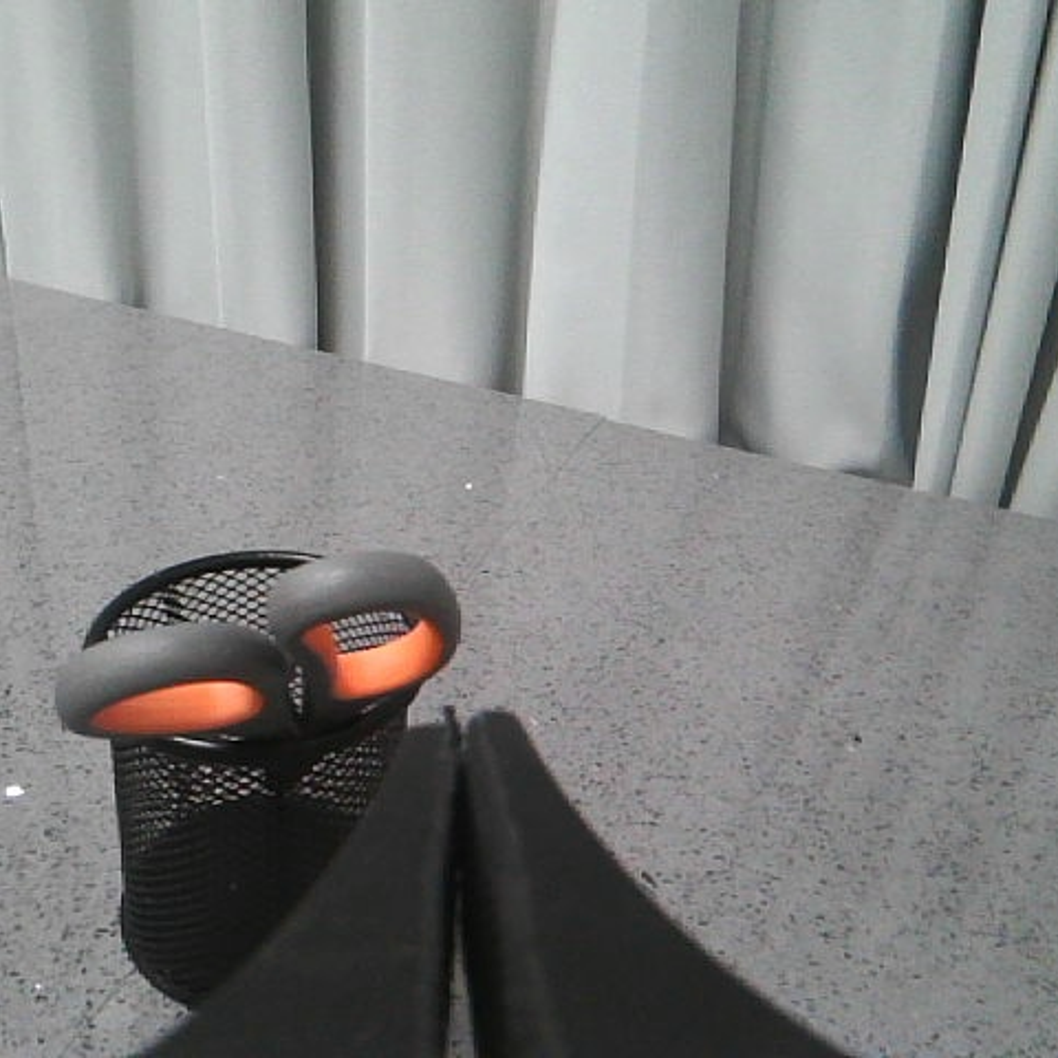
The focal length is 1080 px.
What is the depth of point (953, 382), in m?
0.636
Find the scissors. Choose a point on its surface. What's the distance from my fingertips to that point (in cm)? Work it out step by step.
Where the fingertips would meet: at (471, 799), depth ≈ 11.7 cm
Scissors: at (380, 605), depth ≈ 18.7 cm
Ahead = object depth - fingertip depth = 18.7 - 11.7 = 7.0 cm
Right of the fingertips ≈ -1.5 cm
Down from the fingertips ≈ -1.5 cm
Distance = sqrt(ahead^2 + right^2 + down^2) = sqrt(7.0^2 + (-1.5)^2 + (-1.5)^2) = 7.3 cm
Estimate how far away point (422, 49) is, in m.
0.659
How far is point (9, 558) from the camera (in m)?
0.494
